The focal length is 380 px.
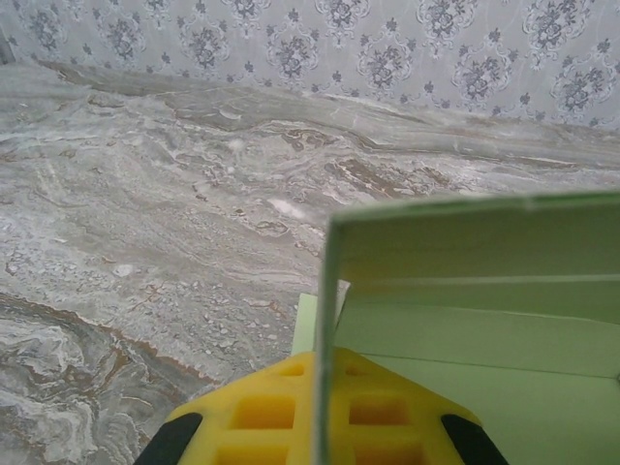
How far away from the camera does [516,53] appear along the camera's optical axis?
0.431 meters

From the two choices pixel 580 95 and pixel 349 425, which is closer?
pixel 349 425

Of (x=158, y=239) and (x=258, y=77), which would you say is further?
(x=258, y=77)

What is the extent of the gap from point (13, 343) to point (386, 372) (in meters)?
0.189

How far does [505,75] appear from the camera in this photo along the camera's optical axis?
17.56 inches

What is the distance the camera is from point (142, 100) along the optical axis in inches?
16.68

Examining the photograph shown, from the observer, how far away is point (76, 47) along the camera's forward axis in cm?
52.0

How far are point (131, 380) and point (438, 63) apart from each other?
453 mm

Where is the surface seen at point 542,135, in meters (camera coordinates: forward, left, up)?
(0.413, -0.249, 0.107)

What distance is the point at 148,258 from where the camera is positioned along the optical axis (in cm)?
22.9

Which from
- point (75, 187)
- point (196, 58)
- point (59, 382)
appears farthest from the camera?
point (196, 58)

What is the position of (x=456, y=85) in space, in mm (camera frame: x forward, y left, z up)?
(463, -174, 181)

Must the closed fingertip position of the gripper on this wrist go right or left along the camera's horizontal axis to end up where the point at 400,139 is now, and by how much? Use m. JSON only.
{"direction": "right", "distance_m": 0.085}

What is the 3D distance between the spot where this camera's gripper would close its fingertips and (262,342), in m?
0.100

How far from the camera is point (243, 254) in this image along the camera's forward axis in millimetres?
237

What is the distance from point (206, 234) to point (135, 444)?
0.428 feet

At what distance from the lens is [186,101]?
42.8 centimetres

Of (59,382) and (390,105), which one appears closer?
(59,382)

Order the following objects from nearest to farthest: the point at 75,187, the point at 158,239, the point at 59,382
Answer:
the point at 59,382 < the point at 158,239 < the point at 75,187

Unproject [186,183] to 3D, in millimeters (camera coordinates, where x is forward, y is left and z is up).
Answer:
(296, 100, 39)

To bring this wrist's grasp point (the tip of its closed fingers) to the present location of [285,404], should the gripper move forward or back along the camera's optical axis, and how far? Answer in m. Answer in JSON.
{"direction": "back", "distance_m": 0.023}

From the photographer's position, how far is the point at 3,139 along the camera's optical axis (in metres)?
0.336

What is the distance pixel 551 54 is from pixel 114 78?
0.524 meters

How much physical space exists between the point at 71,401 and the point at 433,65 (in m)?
0.471

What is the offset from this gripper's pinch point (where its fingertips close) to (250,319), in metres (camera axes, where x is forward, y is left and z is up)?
(0.106, 0.035, -0.010)

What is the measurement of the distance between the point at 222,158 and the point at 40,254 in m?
0.155

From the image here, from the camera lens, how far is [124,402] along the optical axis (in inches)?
6.31
